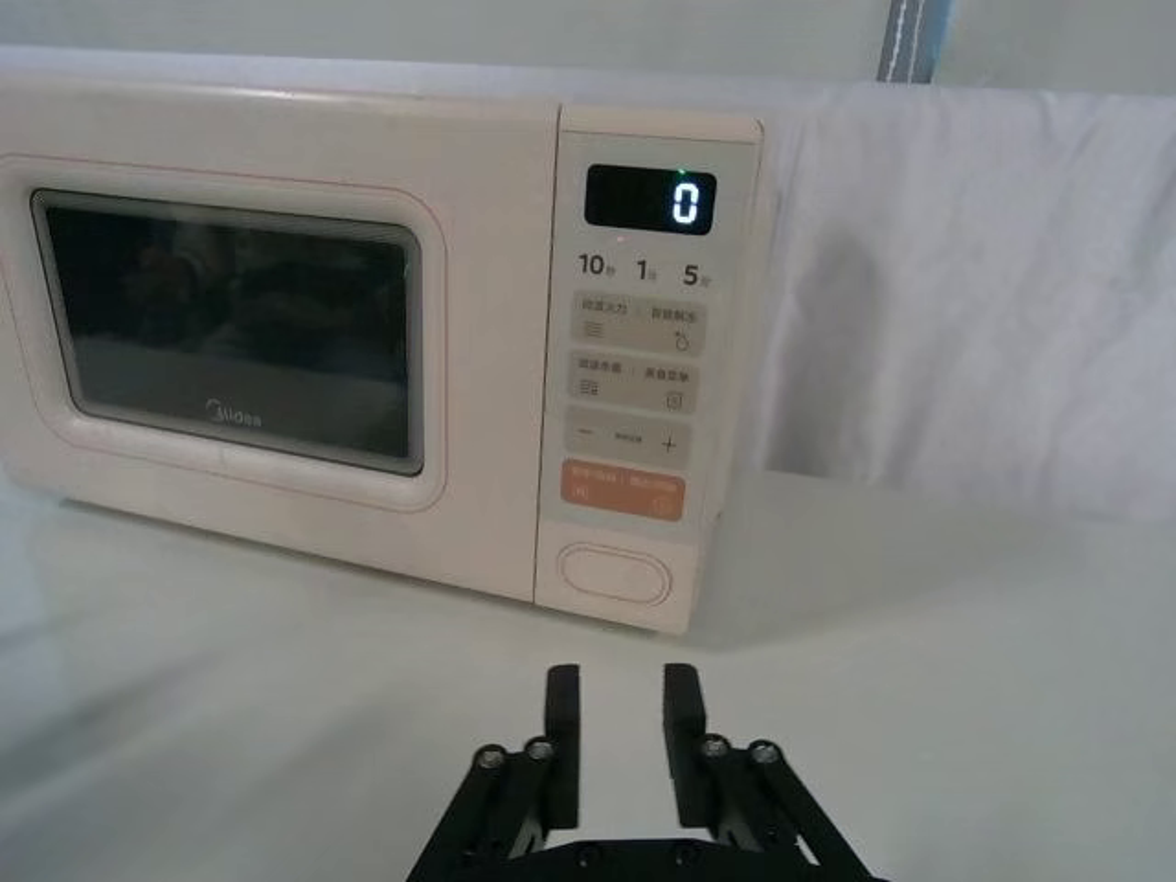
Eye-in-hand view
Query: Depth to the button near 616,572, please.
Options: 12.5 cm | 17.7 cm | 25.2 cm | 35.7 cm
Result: 35.7 cm
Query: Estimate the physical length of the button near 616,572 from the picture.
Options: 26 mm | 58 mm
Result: 58 mm
